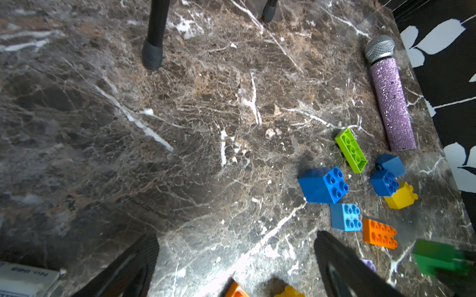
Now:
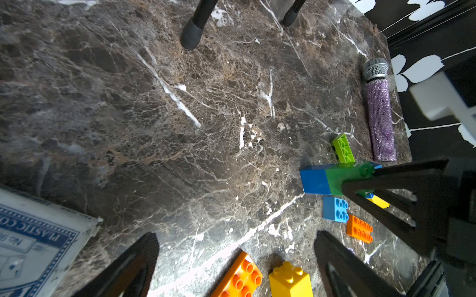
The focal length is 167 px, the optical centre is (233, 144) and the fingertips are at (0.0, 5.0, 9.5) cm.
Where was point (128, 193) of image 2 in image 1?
[94, 237]
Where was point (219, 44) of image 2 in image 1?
[188, 57]
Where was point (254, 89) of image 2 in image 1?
[233, 97]
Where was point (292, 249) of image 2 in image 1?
[297, 270]
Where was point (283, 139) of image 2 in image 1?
[274, 146]
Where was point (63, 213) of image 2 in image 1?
[9, 277]
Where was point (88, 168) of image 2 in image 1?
[46, 218]
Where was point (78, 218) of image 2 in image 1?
[27, 279]
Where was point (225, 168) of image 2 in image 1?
[206, 191]
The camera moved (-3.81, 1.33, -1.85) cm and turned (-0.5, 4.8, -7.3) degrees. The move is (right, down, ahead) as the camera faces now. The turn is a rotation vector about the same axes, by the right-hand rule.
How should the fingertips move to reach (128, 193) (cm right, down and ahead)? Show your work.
Match in image 1: (94, 237)
Lens distortion: small
With the camera's turn undone = (94, 237) rotated by (0.5, -4.8, 7.3) degrees = (57, 222)
Disparity in x = 57 − 128 = -71 px
Pixels from centre = 57 − 233 = -176 px
Depth = (focal length × move right − pixels from centre × move ahead) / disparity = (167 × (-3.81) − (-176) × (-1.85)) / (-71) = (-636.27 − 325.6) / (-71) = -961.87 / (-71) = 13.5 cm
Right of the camera ≈ -8.5 cm
Down from the camera ≈ 3.8 cm
Offset = (right, down, depth) − fingertips = (-8.5, 3.8, 13.5) − (0.0, 5.0, 9.5) = (-8.5, -1.2, 4.0) cm
Would closing now pinch that exact spot? no
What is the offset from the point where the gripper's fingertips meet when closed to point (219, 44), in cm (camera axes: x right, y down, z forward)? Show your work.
Match in image 1: (188, 57)
Lens distortion: small
With the camera's turn undone = (188, 57) rotated by (0.5, -4.8, 7.3) degrees = (184, 47)
Disparity in x = 184 − 219 = -35 px
Pixels from centre = 184 − 233 = -49 px
Depth = (focal length × move right − pixels from centre × move ahead) / disparity = (167 × (-3.81) − (-49) × (-1.85)) / (-35) = (-636.27 − 90.65) / (-35) = -726.92 / (-35) = 20.8 cm
Right of the camera ≈ -1.8 cm
Down from the camera ≈ -11.7 cm
Offset = (right, down, depth) − fingertips = (-1.8, -11.7, 20.8) − (0.0, 5.0, 9.5) = (-1.8, -16.7, 11.3) cm
Would closing now pinch that exact spot? no
